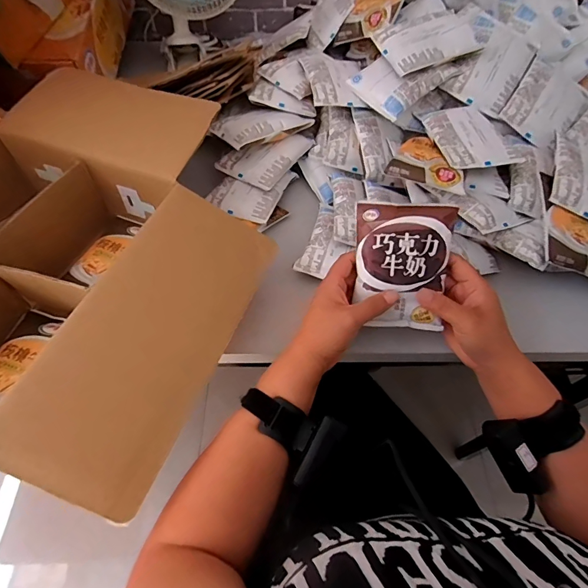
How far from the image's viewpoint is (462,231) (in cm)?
50.5

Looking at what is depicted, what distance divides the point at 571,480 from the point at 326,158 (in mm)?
464

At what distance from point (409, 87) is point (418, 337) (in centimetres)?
32.8

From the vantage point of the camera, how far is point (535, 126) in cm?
52.9

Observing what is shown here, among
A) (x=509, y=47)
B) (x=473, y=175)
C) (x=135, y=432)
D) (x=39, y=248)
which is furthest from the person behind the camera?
(x=509, y=47)

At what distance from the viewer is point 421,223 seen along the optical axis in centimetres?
39.2

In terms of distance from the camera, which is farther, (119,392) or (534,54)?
(534,54)

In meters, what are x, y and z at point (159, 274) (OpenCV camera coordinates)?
(-0.130, -0.019, 0.380)

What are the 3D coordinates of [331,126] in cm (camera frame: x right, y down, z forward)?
(5.4, -24.1, 56.7)

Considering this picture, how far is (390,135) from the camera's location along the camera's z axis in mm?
551

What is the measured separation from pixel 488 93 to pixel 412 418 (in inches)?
33.58

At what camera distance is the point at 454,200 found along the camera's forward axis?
18.87 inches

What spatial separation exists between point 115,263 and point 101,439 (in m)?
0.155

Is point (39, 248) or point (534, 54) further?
point (534, 54)

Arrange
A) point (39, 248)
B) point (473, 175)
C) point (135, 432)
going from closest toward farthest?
point (135, 432) < point (39, 248) < point (473, 175)

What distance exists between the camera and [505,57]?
1.762ft

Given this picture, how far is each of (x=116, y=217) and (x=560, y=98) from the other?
625 mm

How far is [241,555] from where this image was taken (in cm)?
32.1

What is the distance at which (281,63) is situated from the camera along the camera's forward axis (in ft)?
1.974

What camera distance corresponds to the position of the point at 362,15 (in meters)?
0.598

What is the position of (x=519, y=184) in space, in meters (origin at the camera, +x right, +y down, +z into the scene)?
(0.287, -0.140, 0.500)

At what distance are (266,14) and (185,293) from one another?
0.788m

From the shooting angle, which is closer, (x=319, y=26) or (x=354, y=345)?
(x=354, y=345)
